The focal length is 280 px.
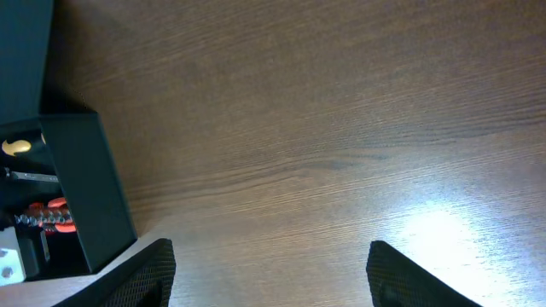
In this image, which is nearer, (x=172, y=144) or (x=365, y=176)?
(x=365, y=176)

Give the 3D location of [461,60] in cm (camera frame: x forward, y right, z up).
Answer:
(29.4, 20.5, 9.9)

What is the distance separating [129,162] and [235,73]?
186 mm

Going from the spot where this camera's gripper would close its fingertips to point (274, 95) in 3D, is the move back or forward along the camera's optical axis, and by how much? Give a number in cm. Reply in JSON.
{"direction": "forward", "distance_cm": 23.2}

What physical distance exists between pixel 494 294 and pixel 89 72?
57.6 centimetres

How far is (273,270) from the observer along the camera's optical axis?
36.8 centimetres

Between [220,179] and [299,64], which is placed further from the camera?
[220,179]

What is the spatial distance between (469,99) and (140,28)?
38.8 centimetres

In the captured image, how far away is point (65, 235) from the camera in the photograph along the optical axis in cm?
40.0

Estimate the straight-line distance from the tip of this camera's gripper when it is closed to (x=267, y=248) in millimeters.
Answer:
283

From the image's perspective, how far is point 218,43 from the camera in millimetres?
324

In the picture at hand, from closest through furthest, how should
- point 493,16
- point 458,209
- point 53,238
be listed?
point 493,16 < point 458,209 < point 53,238

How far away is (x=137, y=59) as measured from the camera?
0.340m

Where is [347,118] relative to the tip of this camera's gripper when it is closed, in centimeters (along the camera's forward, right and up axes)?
(22.5, 8.9, 7.5)

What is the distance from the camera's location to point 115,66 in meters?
0.346

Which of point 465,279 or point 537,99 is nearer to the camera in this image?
point 537,99

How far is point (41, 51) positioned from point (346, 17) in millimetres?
338

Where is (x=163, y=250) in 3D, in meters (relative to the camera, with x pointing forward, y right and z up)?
(0.086, -0.033, -0.030)

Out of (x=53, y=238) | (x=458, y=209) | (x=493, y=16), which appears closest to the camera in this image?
(x=493, y=16)

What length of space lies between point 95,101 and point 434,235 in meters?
0.458

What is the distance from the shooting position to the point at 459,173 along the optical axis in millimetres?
314

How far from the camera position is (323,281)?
36.1 cm

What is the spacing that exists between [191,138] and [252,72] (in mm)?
112

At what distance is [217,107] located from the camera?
1.108 feet

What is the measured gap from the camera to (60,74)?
1.172 feet

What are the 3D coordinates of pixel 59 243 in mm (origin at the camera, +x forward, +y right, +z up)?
(403, -311, -134)

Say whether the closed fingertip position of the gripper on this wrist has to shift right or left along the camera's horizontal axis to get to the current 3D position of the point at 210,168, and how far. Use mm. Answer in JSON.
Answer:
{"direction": "left", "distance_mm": 76}
